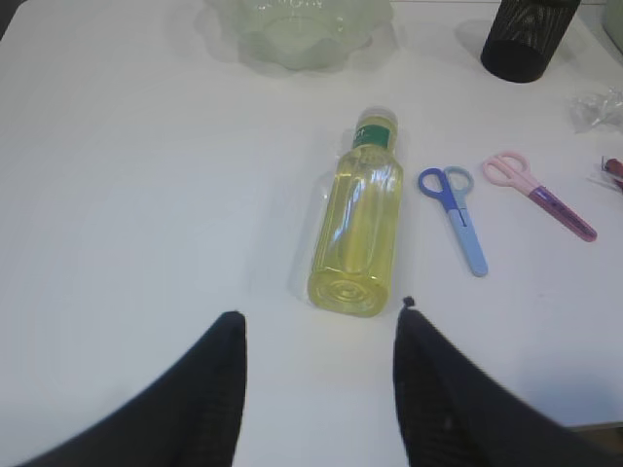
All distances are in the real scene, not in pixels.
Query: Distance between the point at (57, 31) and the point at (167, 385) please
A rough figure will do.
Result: 64 cm.
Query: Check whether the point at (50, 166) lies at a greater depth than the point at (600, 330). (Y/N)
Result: Y.
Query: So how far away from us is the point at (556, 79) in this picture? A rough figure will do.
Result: 60 cm.
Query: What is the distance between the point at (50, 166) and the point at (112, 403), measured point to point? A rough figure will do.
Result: 24 cm.
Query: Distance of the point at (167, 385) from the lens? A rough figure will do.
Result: 8 cm.
